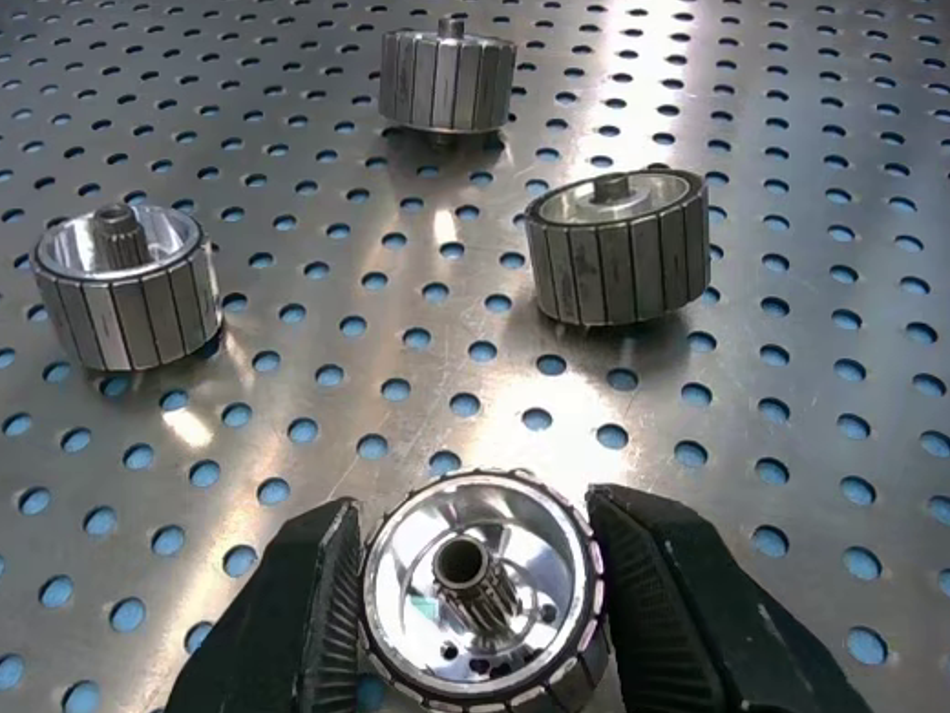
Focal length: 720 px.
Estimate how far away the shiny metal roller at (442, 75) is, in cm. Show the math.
Real size ≈ 3.8 cm
Opposite edges: (380, 71), (511, 80)
Size in pixels = √((511 - 380)² + (80 - 71)²) = 131 px
Distance = focal length · real size / size in pixels = 720 · 3.8 / 131 = 20.9 cm
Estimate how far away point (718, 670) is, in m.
0.067
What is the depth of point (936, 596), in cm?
12.0
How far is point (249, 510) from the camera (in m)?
0.139
